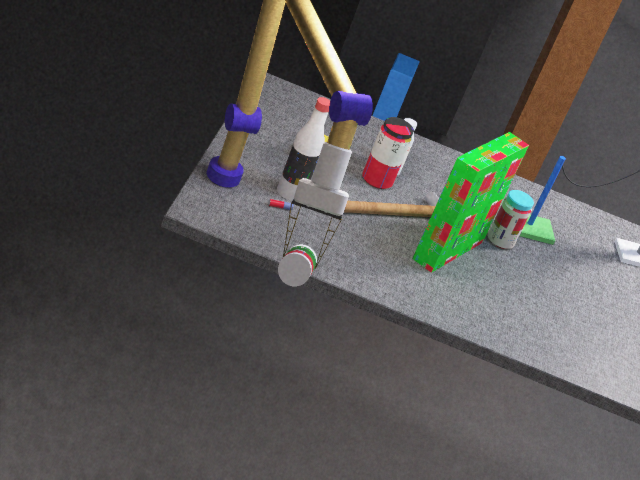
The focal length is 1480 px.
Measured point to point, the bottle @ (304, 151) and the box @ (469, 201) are 0.35 meters apart.
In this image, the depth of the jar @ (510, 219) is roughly 3.16 meters.
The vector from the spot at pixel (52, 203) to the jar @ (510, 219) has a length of 1.59 meters.
